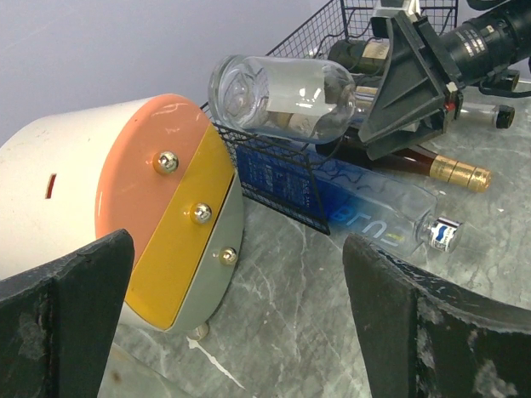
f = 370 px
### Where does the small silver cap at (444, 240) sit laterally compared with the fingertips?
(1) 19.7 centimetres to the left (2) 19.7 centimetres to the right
2

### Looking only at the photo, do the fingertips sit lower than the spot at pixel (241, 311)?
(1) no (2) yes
1

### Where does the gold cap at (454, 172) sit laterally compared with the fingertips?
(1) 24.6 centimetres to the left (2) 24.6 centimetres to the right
2

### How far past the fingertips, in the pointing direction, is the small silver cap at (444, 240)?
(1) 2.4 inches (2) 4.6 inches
2

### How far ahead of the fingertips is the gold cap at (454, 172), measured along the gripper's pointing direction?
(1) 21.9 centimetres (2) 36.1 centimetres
1

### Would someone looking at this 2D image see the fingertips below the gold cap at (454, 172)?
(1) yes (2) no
1

